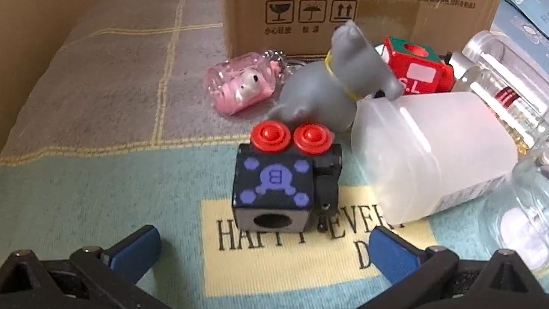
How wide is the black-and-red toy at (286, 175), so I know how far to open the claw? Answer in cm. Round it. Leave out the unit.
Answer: 5
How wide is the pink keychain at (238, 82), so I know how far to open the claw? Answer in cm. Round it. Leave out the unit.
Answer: 3
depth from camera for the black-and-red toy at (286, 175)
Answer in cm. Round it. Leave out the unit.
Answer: 14
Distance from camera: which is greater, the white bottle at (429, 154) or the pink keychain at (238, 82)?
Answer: pink keychain
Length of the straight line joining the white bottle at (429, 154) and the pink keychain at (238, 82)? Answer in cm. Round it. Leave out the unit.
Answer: 12
